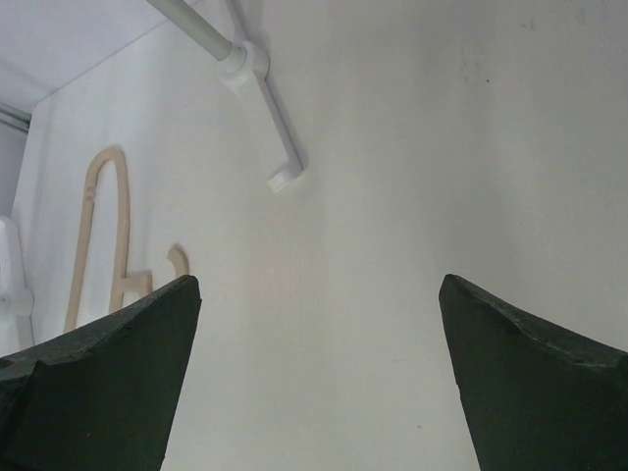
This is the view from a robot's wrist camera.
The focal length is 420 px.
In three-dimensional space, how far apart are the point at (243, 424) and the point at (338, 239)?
Roughly 7.5 inches

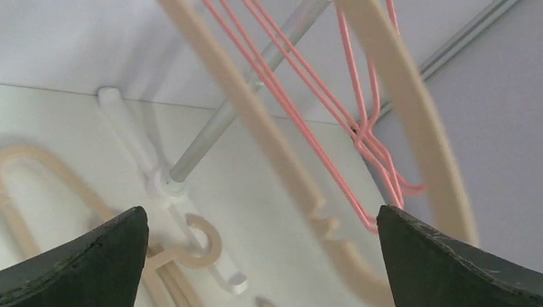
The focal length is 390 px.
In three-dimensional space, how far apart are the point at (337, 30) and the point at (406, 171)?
Roughly 16.4 inches

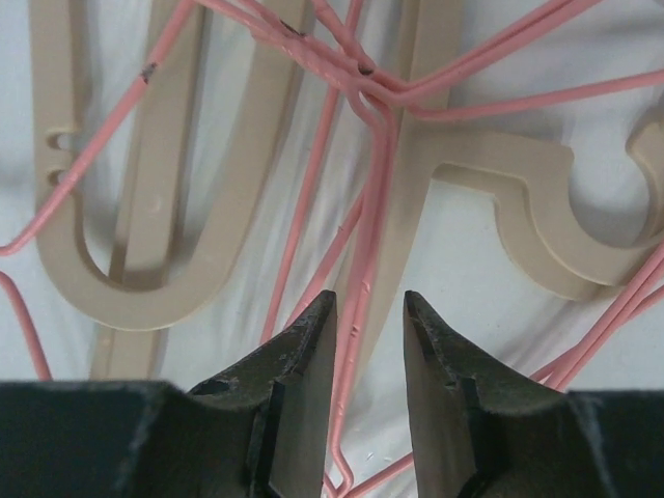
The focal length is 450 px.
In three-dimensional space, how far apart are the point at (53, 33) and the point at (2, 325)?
Roughly 5.0 inches

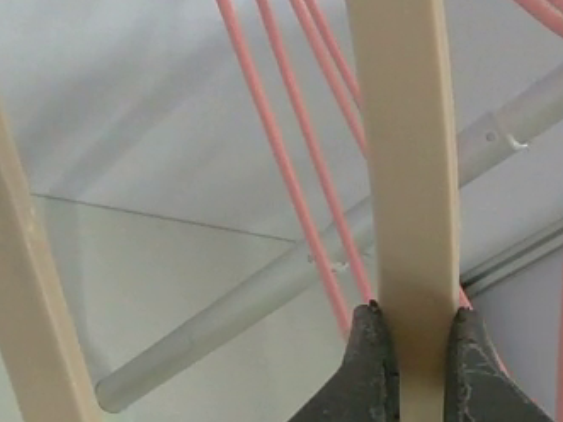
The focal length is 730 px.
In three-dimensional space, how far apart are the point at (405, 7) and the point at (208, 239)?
Roughly 23.3 inches

